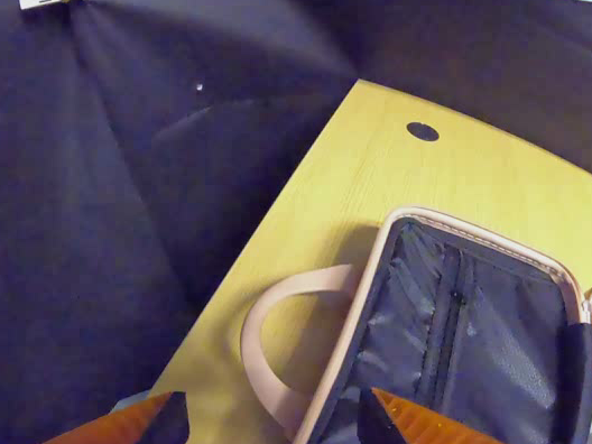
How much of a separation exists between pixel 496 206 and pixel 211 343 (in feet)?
1.352

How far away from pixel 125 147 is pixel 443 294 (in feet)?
1.372

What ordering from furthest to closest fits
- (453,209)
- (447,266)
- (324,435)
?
(453,209) → (447,266) → (324,435)

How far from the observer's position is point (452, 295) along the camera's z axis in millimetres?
274

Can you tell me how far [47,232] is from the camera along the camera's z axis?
356mm

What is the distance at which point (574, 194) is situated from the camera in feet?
1.618

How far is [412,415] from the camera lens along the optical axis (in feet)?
0.358

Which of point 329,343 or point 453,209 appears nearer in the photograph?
point 329,343

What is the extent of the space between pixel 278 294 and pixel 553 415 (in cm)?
27.0

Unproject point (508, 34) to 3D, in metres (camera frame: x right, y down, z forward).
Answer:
(0.306, -0.306, 0.378)

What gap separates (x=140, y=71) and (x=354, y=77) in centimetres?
37.0

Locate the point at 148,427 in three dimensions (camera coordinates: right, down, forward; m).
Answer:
(-0.049, 0.079, 0.096)

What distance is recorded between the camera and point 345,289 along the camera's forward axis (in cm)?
28.5

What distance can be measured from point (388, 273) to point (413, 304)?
35 millimetres

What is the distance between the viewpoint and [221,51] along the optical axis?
1.495 ft

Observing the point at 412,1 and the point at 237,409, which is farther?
the point at 412,1

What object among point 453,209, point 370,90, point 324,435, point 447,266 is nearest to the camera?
point 324,435

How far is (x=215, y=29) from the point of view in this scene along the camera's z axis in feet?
1.403

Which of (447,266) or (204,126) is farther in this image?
(204,126)

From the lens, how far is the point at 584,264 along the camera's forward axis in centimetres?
39.4

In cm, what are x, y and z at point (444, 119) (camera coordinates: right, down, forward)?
(26.4, -20.7, 57.4)

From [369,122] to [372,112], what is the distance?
37mm

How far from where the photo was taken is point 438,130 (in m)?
0.549
